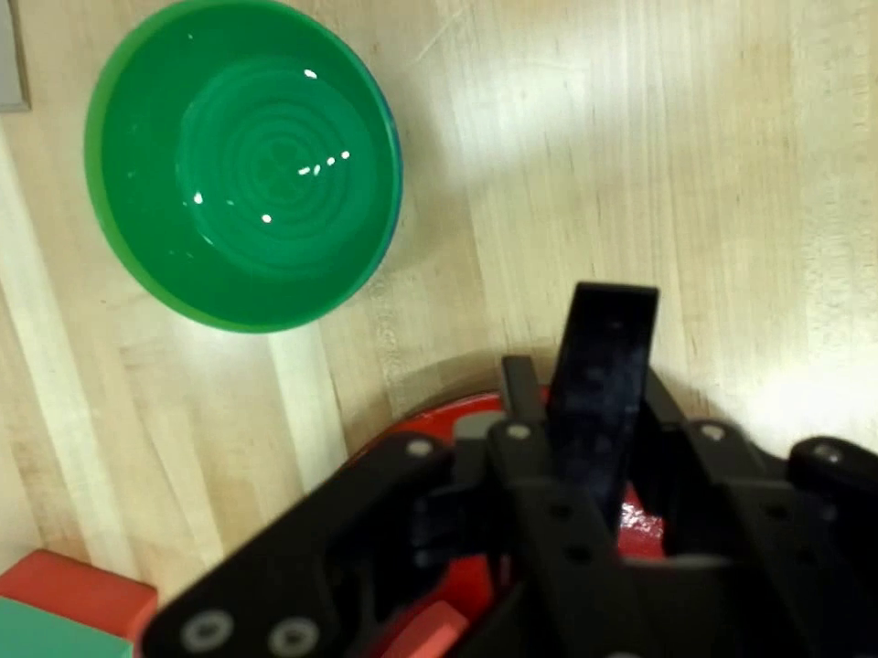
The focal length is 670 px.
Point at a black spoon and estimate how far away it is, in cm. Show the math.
Position in the image: (606, 321)
Endpoints: (549, 394), (638, 411)
Span in pixels = sqrt((638 - 549)**2 + (411 - 394)**2) = 91 px
Actual span ~ 2.0 cm
Depth = focal length * actual span / span in pixels = 670 * 2.0 / 91 = 14.7 cm
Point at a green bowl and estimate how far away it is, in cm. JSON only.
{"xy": [243, 174], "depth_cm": 28.8}
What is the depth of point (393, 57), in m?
0.280
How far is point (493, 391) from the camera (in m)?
0.308
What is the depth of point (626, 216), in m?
0.281
